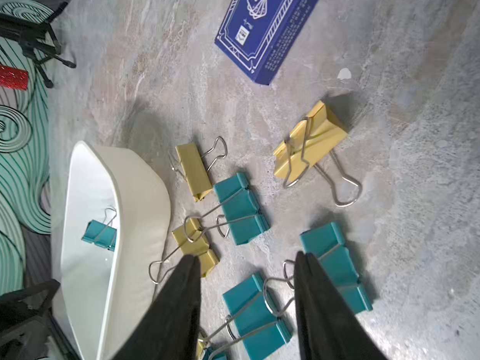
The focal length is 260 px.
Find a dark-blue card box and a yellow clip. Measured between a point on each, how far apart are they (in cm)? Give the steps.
Dark-blue card box: pixel (279, 5), depth ≈ 18.2 cm
Yellow clip: pixel (309, 138), depth ≈ 17.6 cm
Offset across the image ≈ 8.9 cm
Depth offset = 18.2 − 17.6 = 0.6 cm
Straight-line distance = √(offset across the image² + depth offset²) = √(8.9² + 0.6²) = 8.9 cm
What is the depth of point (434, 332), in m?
0.135
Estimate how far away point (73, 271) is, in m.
0.394
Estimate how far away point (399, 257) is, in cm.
14.6
